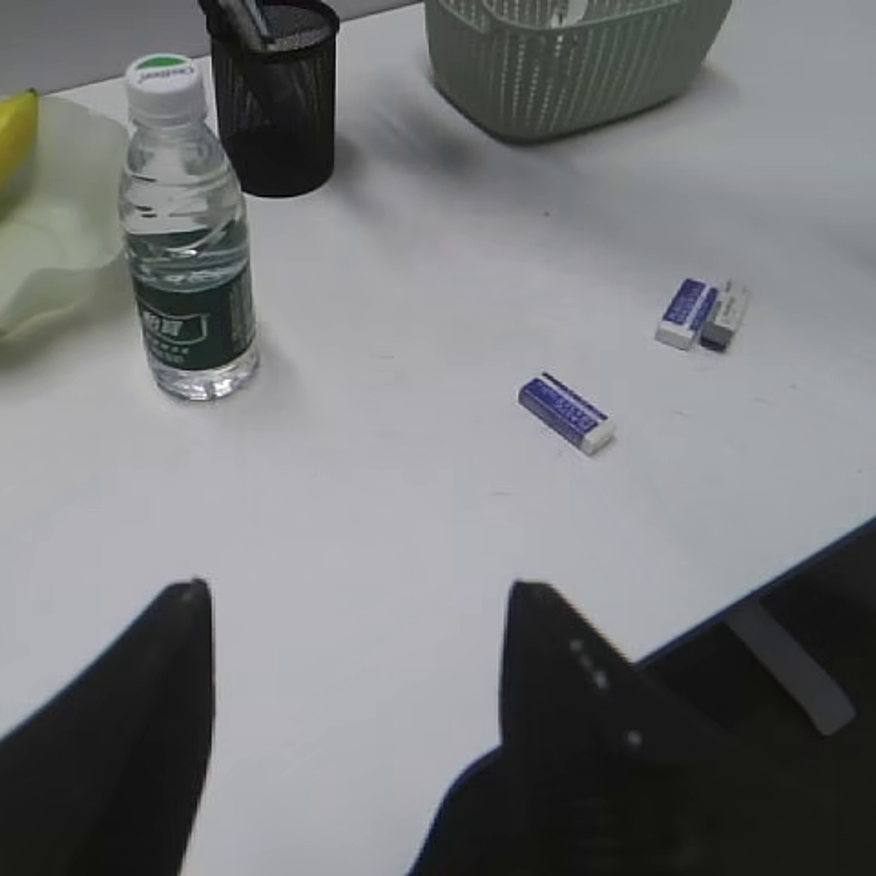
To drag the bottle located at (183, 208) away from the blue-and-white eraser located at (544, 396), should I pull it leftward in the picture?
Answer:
yes
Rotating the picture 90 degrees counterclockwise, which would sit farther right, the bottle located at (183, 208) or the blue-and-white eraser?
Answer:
the blue-and-white eraser
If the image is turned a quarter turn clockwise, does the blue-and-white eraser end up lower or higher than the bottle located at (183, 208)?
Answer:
lower
